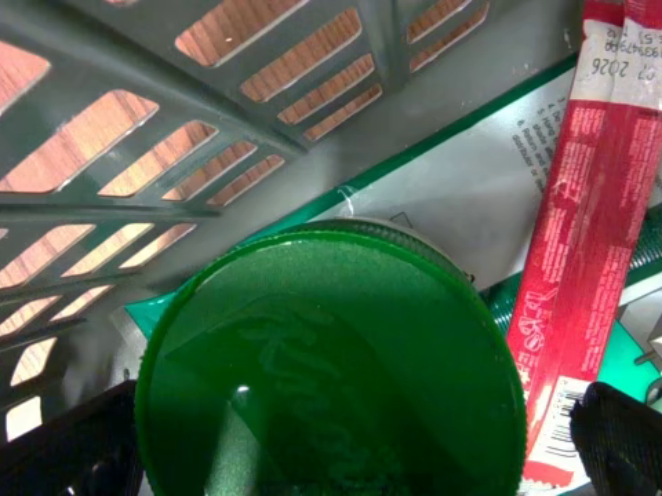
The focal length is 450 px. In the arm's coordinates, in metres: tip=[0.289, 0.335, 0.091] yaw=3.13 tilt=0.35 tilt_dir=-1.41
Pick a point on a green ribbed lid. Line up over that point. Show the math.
Green ribbed lid: pixel (330, 386)
Where the gripper would land: (355, 407)
Error right in the image ≈ -0.003 m
Error up in the image ≈ 0.014 m
Image right, in the arm's axes = (cos(yaw), sin(yaw)) = (cos(3.13), sin(3.13)) = (-1.000, 0.012)
Image up, in the arm's axes = (-sin(yaw), cos(yaw)) = (-0.012, -1.000)
Move = error right × image right + error up × image up = -0.003 × (-1.000, 0.012) + 0.014 × (-0.012, -1.000) = (0.003, -0.014) m
Goal = tip + move = (0.289, 0.335) + (0.003, -0.014) = (0.292, 0.321) m
Length of the move = √(0.003² + (-0.014)²) = 0.014 m
Already lined up (within 0.02 m)? 0.014 < 0.02, so yes
